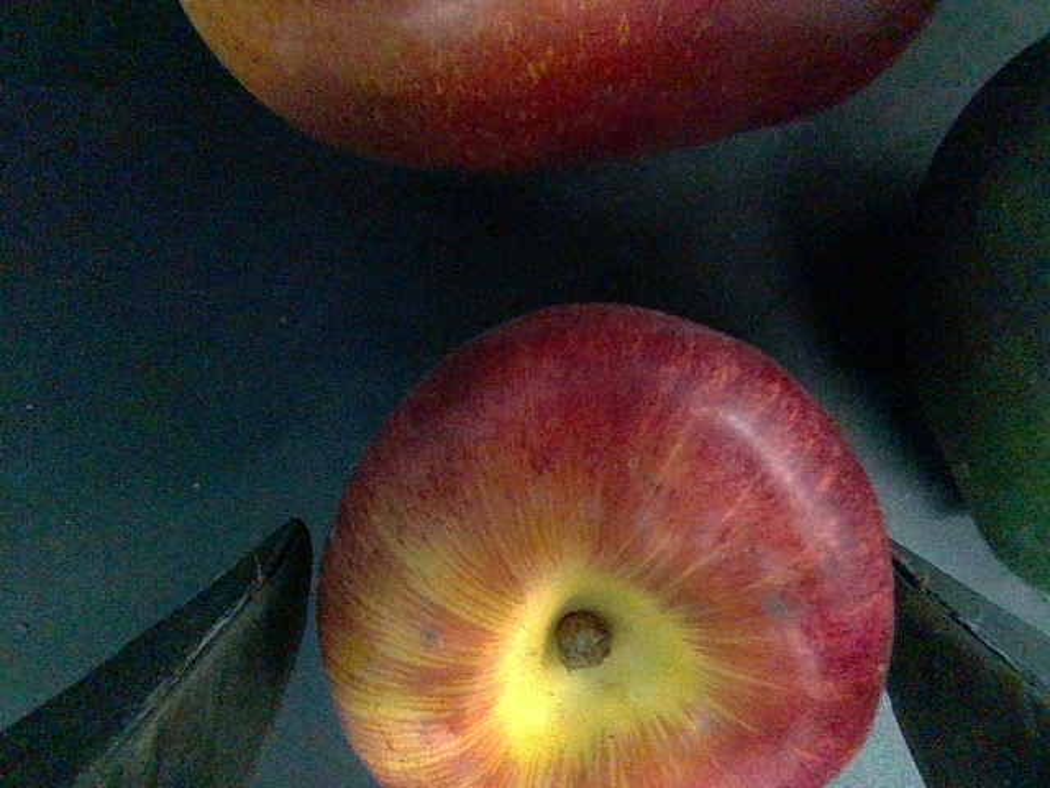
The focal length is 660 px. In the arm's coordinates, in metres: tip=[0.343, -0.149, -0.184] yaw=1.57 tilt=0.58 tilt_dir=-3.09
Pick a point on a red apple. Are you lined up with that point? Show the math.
Red apple: pixel (658, 475)
Going straight down, the gripper lands at: (576, 548)
Error right in the picture ≈ 0.007 m
Error up in the picture ≈ 0.013 m
Picture right, in the arm's axes = (cos(yaw), sin(yaw)) = (cos(1.57), sin(1.57)) = (0.001, 1.000)
Picture up, in the arm's axes = (-sin(yaw), cos(yaw)) = (-1.000, 0.001)
Move = error right × picture right + error up × picture up = 0.007 × (0.001, 1.000) + 0.013 × (-1.000, 0.001) = (-0.013, 0.007) m
New position = tip + move = (0.343, -0.149) + (-0.013, 0.007) = (0.330, -0.142) m
Length of the move = √((-0.013)² + 0.007²) = 0.015 m
Lined up (within 0.02 m)? 0.015 < 0.02, so yes
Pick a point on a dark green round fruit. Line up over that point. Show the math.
Dark green round fruit: pixel (1001, 329)
Going straight down, the gripper lands at: (576, 548)
Error right in the picture ≈ 0.055 m
Error up in the picture ≈ 0.032 m
Picture right, in the arm's axes = (cos(yaw), sin(yaw)) = (cos(1.57), sin(1.57)) = (0.001, 1.000)
Picture up, in the arm's axes = (-sin(yaw), cos(yaw)) = (-1.000, 0.001)
Move = error right × picture right + error up × picture up = 0.055 × (0.001, 1.000) + 0.032 × (-1.000, 0.001) = (-0.032, 0.055) m
New position = tip + move = (0.343, -0.149) + (-0.032, 0.055) = (0.311, -0.094) m
Length of the move = √((-0.032)² + 0.055²) = 0.064 m
Lined up before moving (within 0.02 m)? 0.064 ≥ 0.02, so no
